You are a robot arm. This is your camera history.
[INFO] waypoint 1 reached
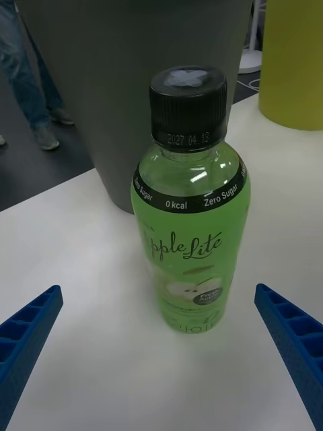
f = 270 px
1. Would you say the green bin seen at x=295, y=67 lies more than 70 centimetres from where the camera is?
No.
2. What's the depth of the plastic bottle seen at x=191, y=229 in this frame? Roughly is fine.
About 12 centimetres.
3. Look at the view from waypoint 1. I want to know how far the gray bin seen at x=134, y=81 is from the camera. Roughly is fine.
About 19 centimetres.
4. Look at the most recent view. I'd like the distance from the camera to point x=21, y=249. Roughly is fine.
About 32 centimetres.
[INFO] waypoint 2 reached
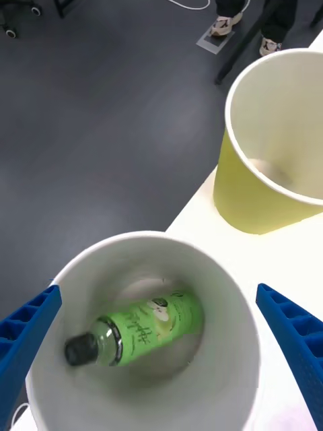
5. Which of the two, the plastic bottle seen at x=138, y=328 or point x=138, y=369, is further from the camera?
Point x=138, y=369.
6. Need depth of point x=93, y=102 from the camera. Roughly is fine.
About 149 centimetres.
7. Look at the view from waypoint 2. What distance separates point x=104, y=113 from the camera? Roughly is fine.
About 146 centimetres.
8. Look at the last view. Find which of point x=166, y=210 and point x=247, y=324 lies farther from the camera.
Point x=166, y=210.
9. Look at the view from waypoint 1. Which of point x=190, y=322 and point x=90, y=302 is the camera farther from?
Point x=90, y=302.
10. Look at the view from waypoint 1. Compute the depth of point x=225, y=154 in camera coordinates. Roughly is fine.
About 12 centimetres.
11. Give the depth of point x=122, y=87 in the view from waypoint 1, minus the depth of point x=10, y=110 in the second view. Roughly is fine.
-127 centimetres.
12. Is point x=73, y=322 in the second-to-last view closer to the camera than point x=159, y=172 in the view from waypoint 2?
Yes.
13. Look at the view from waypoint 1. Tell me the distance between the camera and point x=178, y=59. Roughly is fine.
About 19 centimetres.
